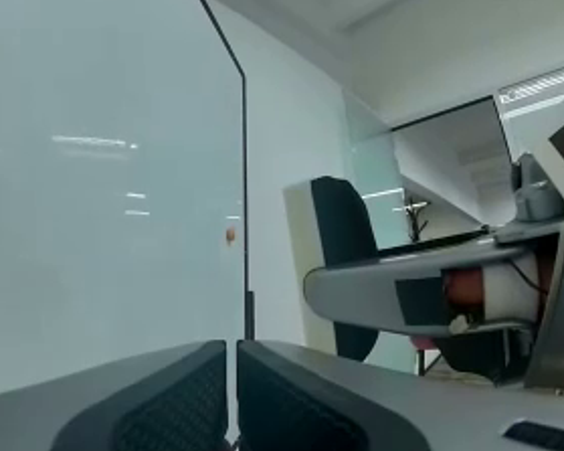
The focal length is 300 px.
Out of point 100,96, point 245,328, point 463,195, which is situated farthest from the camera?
point 463,195

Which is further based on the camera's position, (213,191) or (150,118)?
(213,191)

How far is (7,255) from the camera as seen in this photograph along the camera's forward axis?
15.6 cm

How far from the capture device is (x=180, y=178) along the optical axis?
0.42m

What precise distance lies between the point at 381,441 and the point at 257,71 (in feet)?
5.30

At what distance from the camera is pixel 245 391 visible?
0.10 m

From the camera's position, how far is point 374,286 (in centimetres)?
14.2

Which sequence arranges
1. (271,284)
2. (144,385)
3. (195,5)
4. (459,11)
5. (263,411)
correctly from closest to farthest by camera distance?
(144,385)
(263,411)
(195,5)
(271,284)
(459,11)

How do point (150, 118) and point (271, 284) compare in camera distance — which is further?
point (271, 284)

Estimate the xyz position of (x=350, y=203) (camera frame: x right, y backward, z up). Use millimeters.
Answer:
(41, -179, 13)

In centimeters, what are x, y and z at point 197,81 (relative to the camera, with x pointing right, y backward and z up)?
(-14.7, -48.3, 25.2)

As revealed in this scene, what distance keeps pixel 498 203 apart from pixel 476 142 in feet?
3.58

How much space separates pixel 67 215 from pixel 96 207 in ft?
0.12

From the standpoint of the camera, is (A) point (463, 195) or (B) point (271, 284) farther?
(A) point (463, 195)

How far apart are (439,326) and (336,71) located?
2903mm

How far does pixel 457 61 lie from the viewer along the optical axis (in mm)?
2390

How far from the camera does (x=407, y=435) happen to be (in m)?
0.06

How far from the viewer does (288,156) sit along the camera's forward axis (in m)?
1.49

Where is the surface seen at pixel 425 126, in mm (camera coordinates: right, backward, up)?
(1441, -2815, 952)

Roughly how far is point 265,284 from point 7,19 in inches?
46.95

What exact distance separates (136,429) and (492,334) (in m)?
0.15

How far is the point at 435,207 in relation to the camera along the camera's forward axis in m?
3.64

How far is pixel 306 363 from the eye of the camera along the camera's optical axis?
9.4cm
